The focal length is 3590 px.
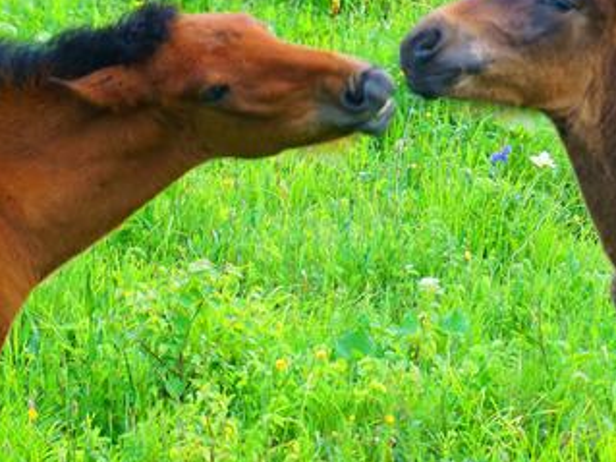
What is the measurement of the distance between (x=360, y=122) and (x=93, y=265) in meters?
4.22

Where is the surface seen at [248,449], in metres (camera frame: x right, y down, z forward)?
(-0.19, 0.70, 11.57)

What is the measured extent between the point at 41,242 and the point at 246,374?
2.53 metres

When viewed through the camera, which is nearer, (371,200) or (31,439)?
(31,439)

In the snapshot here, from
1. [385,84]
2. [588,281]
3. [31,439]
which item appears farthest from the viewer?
[588,281]

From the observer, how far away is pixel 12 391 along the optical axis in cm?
1215

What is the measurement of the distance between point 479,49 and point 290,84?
709 mm

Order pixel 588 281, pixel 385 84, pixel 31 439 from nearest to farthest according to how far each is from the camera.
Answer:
pixel 385 84
pixel 31 439
pixel 588 281

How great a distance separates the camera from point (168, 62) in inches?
373

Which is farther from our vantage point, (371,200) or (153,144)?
(371,200)

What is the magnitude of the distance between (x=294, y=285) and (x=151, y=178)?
154 inches

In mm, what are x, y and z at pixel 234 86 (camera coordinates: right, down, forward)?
(-191, -377, 9352)

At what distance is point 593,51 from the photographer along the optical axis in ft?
33.0

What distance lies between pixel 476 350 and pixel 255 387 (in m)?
0.87

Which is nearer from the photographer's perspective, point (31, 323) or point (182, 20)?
point (182, 20)

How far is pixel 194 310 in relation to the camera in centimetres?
1246

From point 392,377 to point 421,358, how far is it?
429 millimetres

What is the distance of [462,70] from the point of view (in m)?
9.76

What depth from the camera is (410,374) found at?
12.3 m

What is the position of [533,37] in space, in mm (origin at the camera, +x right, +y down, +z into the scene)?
(623, -533, 9883)

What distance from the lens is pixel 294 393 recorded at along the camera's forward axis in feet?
39.8

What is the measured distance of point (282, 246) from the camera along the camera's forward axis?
548 inches

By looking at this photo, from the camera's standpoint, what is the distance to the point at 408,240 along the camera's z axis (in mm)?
14052
